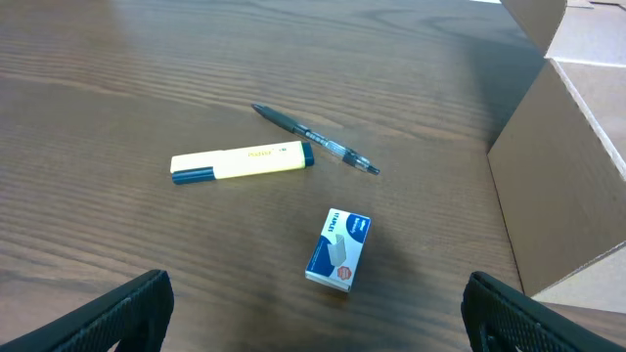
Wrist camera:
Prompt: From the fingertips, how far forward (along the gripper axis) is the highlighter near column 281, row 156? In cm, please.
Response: The highlighter near column 281, row 156 is 17.6 cm ahead.

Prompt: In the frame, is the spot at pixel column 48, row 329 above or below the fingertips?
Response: The spot at pixel column 48, row 329 appears below the fingertips in the frame.

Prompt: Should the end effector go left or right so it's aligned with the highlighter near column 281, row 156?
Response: My answer: left.

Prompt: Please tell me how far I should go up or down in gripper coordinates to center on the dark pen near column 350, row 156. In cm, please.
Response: The up/down offset of the dark pen near column 350, row 156 from the tool axis, in the end effector's frame, is 3.5 cm down.

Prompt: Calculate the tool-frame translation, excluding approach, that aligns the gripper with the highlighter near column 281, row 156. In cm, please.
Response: To line the gripper up with the highlighter near column 281, row 156 in its own frame, it should move 2.8 cm left and 3.1 cm down.

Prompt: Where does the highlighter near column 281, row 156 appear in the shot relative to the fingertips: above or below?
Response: The highlighter near column 281, row 156 appears above the fingertips in the shot.

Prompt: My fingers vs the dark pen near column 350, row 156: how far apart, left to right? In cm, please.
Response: 3.1 cm right to line up with the dark pen near column 350, row 156.

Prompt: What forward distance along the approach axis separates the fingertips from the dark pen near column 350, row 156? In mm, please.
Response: 187 mm ahead.

